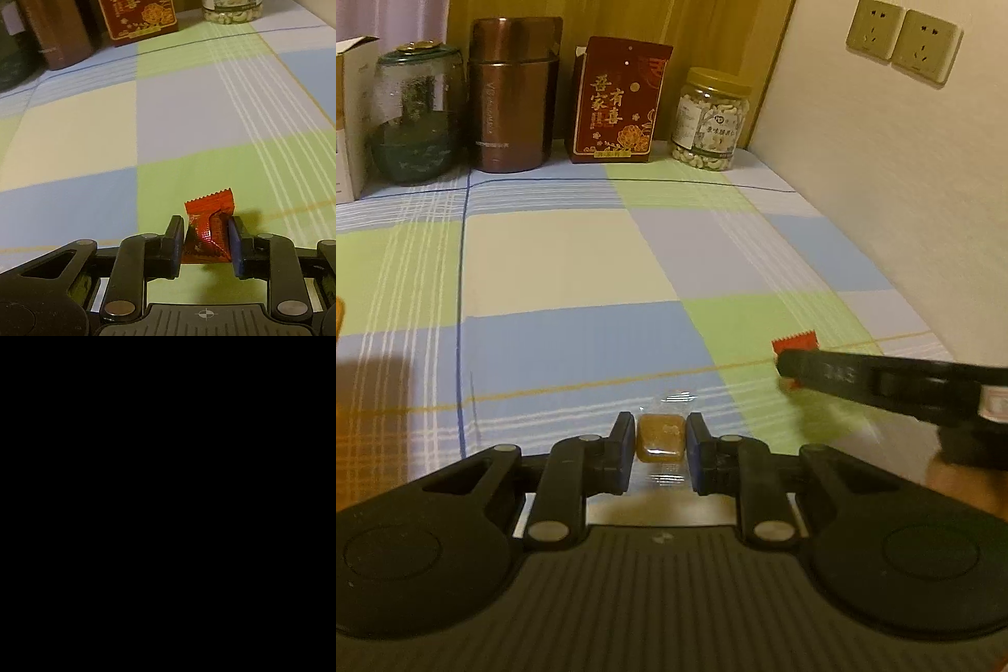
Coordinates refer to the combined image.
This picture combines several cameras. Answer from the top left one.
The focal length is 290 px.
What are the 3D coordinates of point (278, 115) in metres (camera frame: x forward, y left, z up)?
(0.251, -0.100, 0.047)

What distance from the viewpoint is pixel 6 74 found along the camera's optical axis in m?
0.421

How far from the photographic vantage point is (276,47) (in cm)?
33.5

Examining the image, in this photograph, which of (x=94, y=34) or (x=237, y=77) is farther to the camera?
(x=94, y=34)

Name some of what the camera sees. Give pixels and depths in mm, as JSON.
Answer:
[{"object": "red candy", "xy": [209, 228], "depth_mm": 136}]

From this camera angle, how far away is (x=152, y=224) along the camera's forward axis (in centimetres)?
20.7

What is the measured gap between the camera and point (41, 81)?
426 mm

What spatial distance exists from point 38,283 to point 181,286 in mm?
121

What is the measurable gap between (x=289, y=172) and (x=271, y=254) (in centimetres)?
14.2

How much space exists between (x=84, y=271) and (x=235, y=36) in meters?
0.385

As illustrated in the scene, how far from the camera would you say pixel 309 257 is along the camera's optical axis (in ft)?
0.271

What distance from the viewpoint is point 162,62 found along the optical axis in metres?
0.366

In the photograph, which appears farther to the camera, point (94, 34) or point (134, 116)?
point (94, 34)

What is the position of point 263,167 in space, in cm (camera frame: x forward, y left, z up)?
(21.7, -7.3, 0.0)

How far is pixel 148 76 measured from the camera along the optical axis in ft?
1.142

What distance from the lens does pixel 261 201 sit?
0.198 metres

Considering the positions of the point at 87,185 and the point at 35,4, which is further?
the point at 35,4

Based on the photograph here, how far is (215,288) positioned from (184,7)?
0.478 m
